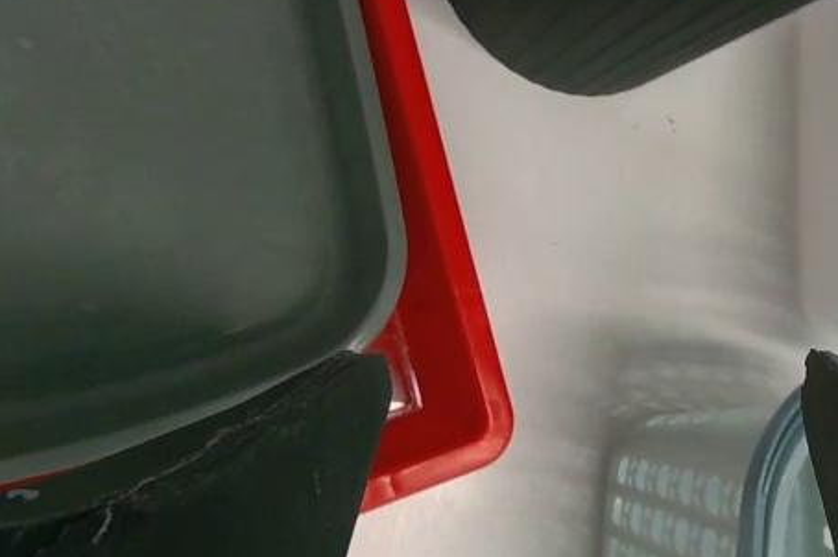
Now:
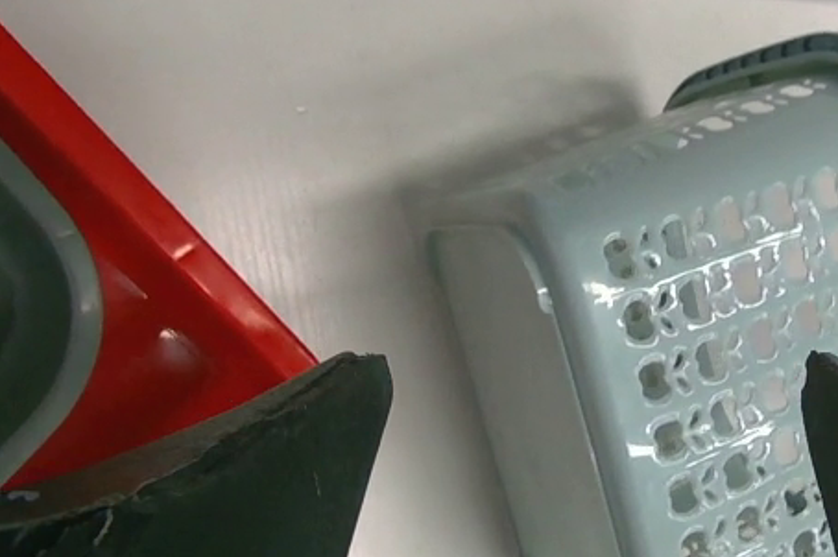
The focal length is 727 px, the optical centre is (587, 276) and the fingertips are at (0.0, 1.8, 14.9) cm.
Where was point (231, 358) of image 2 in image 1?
[443, 404]
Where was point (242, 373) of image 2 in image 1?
[446, 418]
